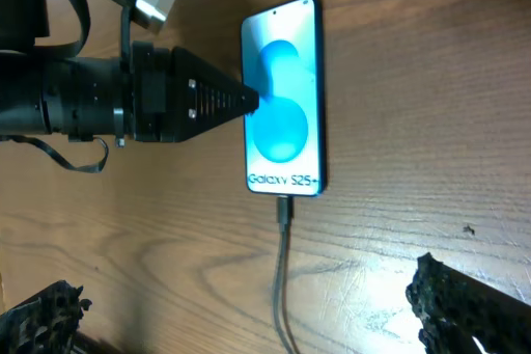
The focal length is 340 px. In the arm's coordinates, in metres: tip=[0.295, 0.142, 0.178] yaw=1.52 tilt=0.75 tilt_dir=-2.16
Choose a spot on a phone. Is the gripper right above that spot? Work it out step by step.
Phone: pixel (281, 31)
Going straight down, the gripper lands at: (395, 211)
Gap right in the picture ≈ -0.087 m
Gap up in the picture ≈ 0.140 m
Picture right, in the arm's axes = (cos(yaw), sin(yaw)) = (cos(1.52), sin(1.52)) = (0.051, 0.999)
Picture up, in the arm's axes = (-sin(yaw), cos(yaw)) = (-0.999, 0.051)
Move = gap right × picture right + gap up × picture up = -0.087 × (0.051, 0.999) + 0.140 × (-0.999, 0.051) = (-0.144, -0.080) m
Target = tip + move = (0.295, 0.142) + (-0.144, -0.080) = (0.151, 0.062) m
Length of the move = √((-0.144)² + (-0.080)²) = 0.165 m
Lined up (within 0.02 m)? 0.165 ≥ 0.02, so no
